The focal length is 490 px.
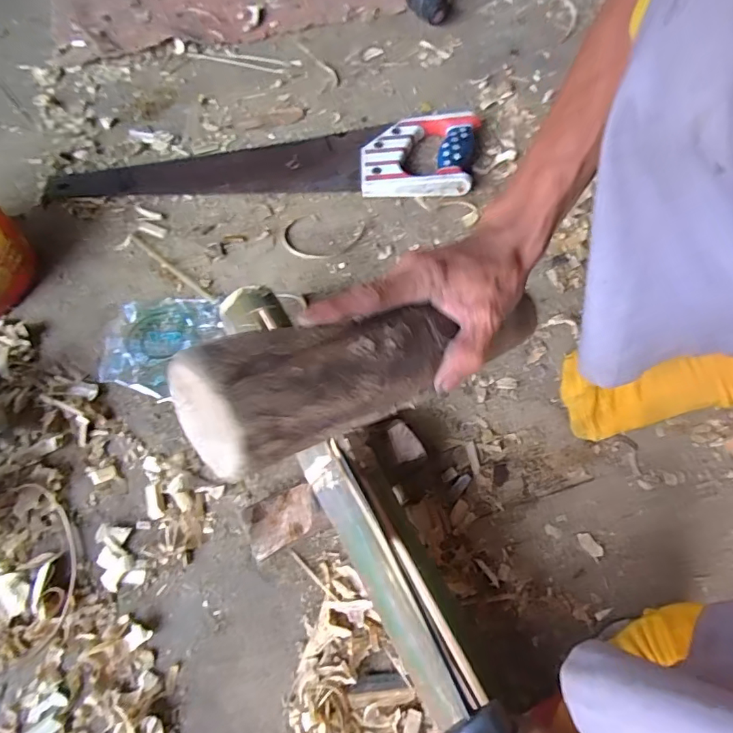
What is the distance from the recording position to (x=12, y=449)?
0.45m

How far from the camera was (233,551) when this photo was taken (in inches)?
16.71

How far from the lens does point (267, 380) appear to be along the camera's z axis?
8.69 inches

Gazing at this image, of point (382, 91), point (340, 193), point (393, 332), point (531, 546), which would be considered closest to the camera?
point (393, 332)

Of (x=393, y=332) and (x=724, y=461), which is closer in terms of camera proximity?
(x=393, y=332)

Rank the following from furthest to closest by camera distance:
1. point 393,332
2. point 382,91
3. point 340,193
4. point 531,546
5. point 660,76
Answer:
point 382,91
point 340,193
point 531,546
point 393,332
point 660,76

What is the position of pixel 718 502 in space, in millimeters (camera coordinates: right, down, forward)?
(316, 122, 436)

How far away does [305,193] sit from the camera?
57.0 cm

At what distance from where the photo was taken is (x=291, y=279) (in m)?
0.53

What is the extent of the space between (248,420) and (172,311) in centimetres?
34.7

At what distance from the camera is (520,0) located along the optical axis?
69.7 cm

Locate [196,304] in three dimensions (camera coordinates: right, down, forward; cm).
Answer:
(-17.9, -6.5, 51.3)

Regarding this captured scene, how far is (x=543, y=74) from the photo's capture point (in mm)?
642

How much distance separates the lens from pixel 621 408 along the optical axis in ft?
1.45

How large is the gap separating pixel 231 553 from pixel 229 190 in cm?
40.2

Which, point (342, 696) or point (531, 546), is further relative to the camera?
point (531, 546)

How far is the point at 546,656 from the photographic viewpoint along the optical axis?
386 mm

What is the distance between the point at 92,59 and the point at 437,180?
51.3 cm

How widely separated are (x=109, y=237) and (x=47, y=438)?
0.24m

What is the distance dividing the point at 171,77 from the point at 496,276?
1.960 ft

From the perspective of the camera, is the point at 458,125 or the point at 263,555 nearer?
the point at 263,555

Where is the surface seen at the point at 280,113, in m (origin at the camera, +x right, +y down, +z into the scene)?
(-0.110, -0.325, 0.623)

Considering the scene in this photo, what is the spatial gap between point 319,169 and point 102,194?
25.8 centimetres
